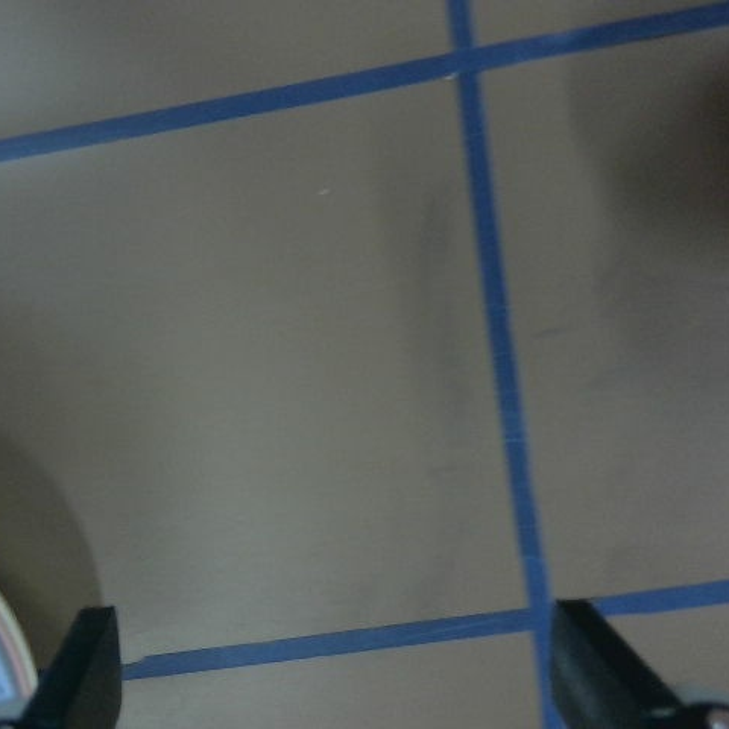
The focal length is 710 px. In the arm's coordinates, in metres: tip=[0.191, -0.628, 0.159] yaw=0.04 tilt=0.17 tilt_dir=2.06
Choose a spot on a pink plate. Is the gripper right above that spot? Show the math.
Pink plate: at (3, 629)
Going straight down, the gripper lands at: (332, 508)
Offset right in the picture ≈ -0.138 m
Offset up in the picture ≈ -0.045 m
Picture right, in the arm's axes = (cos(yaw), sin(yaw)) = (cos(0.04), sin(0.04)) = (0.999, 0.040)
Picture up, in the arm's axes = (-sin(yaw), cos(yaw)) = (-0.040, 0.999)
Move = offset right × picture right + offset up × picture up = -0.138 × (0.999, 0.040) + (-0.045) × (-0.040, 0.999) = (-0.136, -0.050) m
Target = tip + move = (0.191, -0.628) + (-0.136, -0.050) = (0.055, -0.678) m
Distance to move = √((-0.136)² + (-0.050)²) = 0.145 m
Lined up (within 0.02 m)? 0.145 ≥ 0.02, so no
